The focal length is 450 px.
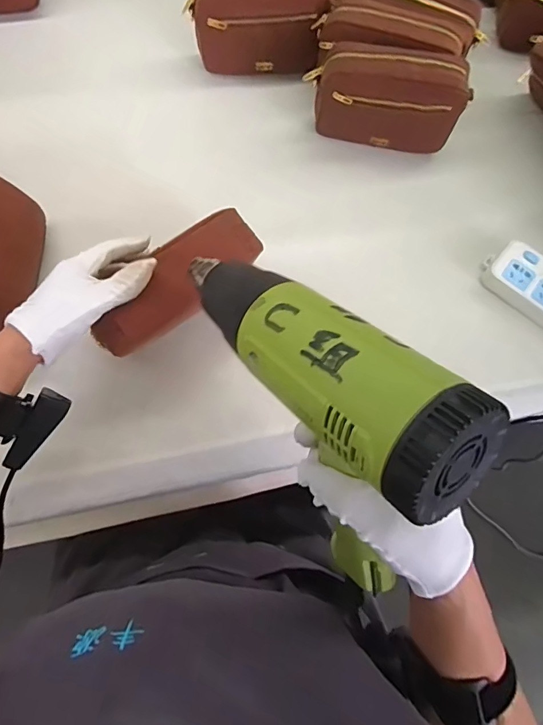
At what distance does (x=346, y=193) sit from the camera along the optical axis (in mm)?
656

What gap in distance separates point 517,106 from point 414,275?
0.339 meters

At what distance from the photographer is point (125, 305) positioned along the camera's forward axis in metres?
0.411

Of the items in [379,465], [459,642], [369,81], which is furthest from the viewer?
[369,81]

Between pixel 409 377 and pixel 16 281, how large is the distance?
0.439 metres

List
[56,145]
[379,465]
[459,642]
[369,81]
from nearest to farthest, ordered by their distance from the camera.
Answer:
1. [379,465]
2. [459,642]
3. [369,81]
4. [56,145]

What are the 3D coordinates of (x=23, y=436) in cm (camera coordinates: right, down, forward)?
(-21.6, 6.3, 39.1)

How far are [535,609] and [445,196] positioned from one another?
1136 mm

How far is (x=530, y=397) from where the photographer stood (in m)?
0.532

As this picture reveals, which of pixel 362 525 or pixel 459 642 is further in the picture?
pixel 459 642

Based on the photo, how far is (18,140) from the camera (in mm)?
573

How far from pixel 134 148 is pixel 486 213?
1.685 feet

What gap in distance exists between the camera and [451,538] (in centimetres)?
27.6

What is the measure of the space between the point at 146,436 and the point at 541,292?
0.489 meters

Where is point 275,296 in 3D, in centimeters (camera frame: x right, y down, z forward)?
(0.3, -4.3, 28.2)

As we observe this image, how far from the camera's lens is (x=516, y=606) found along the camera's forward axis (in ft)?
4.199

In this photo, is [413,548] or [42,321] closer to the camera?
[413,548]

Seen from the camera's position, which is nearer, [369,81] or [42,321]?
[42,321]

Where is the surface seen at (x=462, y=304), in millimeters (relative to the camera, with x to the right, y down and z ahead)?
(250, -78, 588)

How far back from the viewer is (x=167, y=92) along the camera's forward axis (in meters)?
0.639

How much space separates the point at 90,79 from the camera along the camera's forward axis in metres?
0.609

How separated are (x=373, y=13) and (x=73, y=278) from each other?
52.0cm

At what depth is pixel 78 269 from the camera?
15.44 inches
